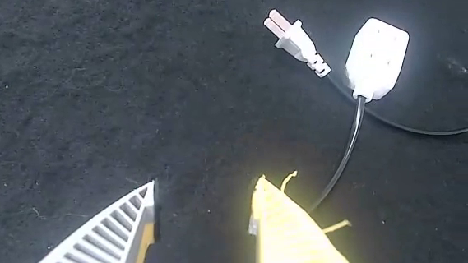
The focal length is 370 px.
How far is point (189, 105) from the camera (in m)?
0.234
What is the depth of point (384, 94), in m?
0.249
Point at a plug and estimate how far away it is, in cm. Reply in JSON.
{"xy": [295, 41], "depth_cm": 24.9}
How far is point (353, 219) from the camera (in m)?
0.215
